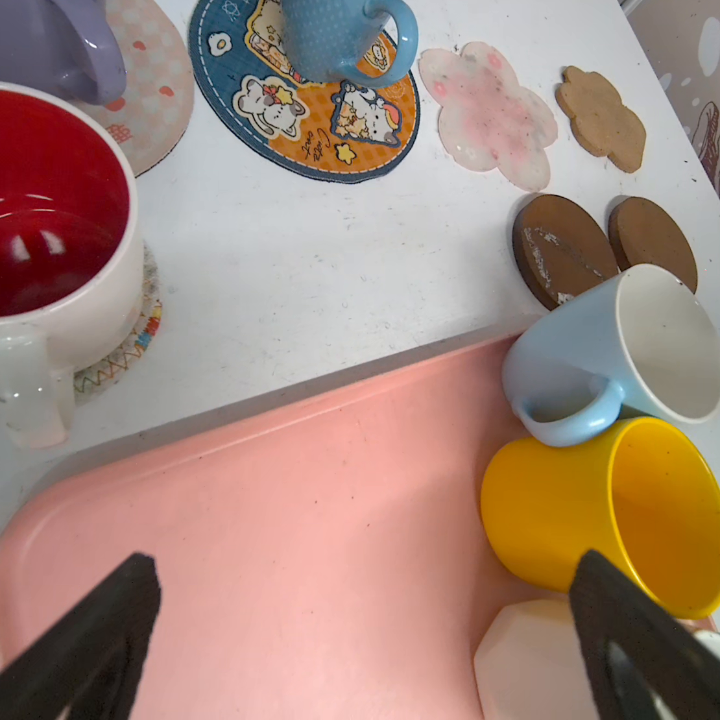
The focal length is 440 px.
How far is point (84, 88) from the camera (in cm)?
23.2
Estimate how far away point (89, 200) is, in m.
0.199
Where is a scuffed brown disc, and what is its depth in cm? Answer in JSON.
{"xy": [561, 248], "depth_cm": 37.1}
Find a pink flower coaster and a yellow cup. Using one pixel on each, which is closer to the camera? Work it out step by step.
Pink flower coaster: at (496, 124), depth: about 40.0 cm
Yellow cup: at (582, 499), depth: about 21.3 cm
Comparison: 21.3 < 40.0
Closer: yellow cup
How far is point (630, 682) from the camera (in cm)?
8.0
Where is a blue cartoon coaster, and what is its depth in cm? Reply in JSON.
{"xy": [336, 132], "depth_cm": 32.3}
